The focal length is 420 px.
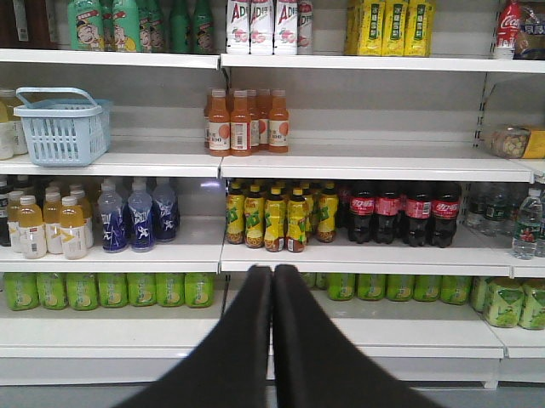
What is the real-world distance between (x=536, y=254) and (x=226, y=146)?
3.365 feet

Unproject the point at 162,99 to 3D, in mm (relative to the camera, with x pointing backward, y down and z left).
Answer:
(-1451, -318, 373)

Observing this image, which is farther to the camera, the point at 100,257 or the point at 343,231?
the point at 343,231

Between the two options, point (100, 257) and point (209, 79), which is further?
point (209, 79)

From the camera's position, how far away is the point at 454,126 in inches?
58.84

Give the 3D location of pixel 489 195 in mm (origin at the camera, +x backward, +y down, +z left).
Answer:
(-1494, 13, -767)

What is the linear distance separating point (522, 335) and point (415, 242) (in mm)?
451

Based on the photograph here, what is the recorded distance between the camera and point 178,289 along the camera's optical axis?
1.452 meters

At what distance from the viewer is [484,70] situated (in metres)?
1.089

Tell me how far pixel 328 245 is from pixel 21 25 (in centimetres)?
115.0

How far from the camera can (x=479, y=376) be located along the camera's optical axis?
1.358 m

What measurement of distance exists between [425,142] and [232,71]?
2.365 ft

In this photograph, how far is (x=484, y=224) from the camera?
4.968 feet

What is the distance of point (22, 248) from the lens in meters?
1.226

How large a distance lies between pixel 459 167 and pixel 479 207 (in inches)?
15.37

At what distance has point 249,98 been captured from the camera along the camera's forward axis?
129.2cm

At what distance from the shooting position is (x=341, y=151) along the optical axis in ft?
4.554

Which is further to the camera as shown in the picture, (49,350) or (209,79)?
(209,79)

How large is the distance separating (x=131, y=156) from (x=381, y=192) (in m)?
0.784

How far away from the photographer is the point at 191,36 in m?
1.333

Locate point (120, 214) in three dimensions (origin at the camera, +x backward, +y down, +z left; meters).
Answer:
(-1.286, 0.071, 0.457)

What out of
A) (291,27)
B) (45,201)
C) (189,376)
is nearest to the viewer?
(189,376)

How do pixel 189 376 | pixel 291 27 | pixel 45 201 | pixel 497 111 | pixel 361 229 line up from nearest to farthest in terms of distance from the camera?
pixel 189 376 < pixel 291 27 < pixel 45 201 < pixel 361 229 < pixel 497 111
